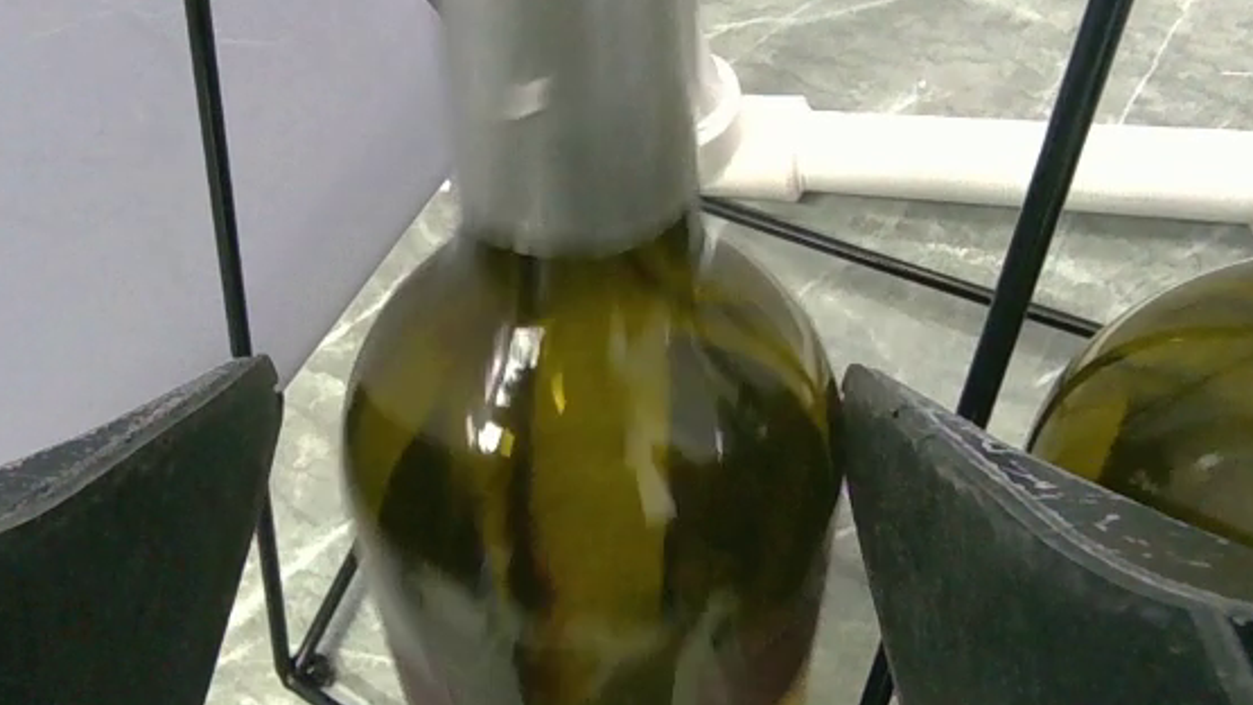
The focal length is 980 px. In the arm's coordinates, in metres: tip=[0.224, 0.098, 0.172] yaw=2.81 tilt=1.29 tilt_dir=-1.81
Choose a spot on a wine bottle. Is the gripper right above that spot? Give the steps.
Wine bottle: pixel (590, 466)
Going straight down, the gripper lands at: (558, 384)
Offset right in the image ≈ 0.014 m
Offset up in the image ≈ -0.019 m
Image right, in the arm's axes = (cos(yaw), sin(yaw)) = (cos(2.81), sin(2.81)) = (-0.946, 0.326)
Image up, in the arm's axes = (-sin(yaw), cos(yaw)) = (-0.326, -0.946)
Move = offset right * image right + offset up * image up = 0.014 * (-0.946, 0.326) + (-0.019) * (-0.326, -0.946) = (-0.007, 0.023) m
Goal = tip + move = (0.224, 0.098) + (-0.007, 0.023) = (0.217, 0.121) m
Length of the move = sqrt((-0.007)^2 + 0.023^2) = 0.024 m
Lined up (within 0.02 m)? 0.024 >= 0.02, so no
